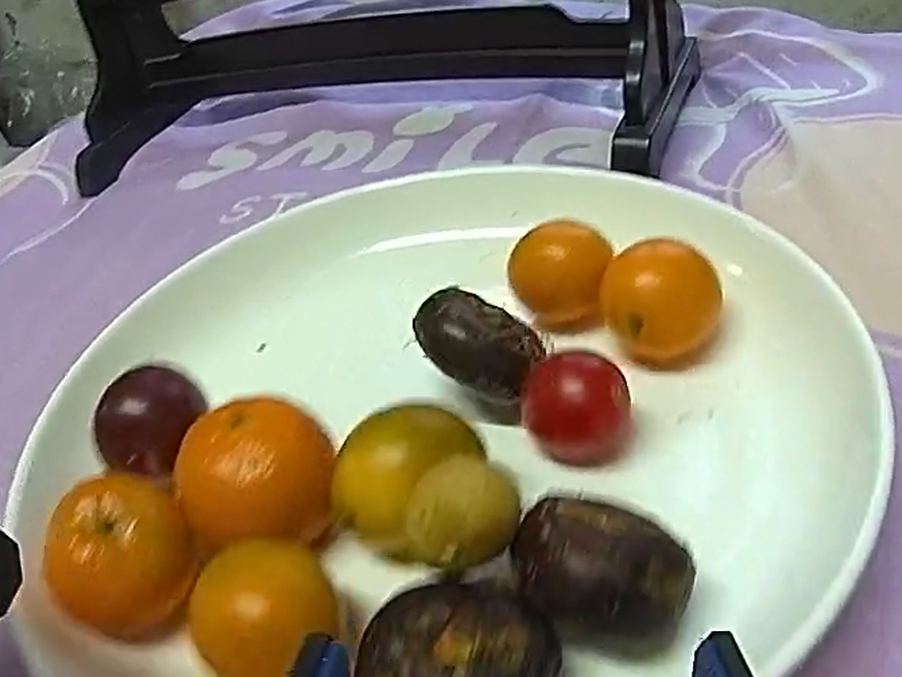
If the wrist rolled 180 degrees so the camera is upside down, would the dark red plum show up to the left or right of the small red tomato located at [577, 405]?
right
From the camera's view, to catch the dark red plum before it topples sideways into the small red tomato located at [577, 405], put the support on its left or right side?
right
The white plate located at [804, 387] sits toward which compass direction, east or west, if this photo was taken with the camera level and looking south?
west
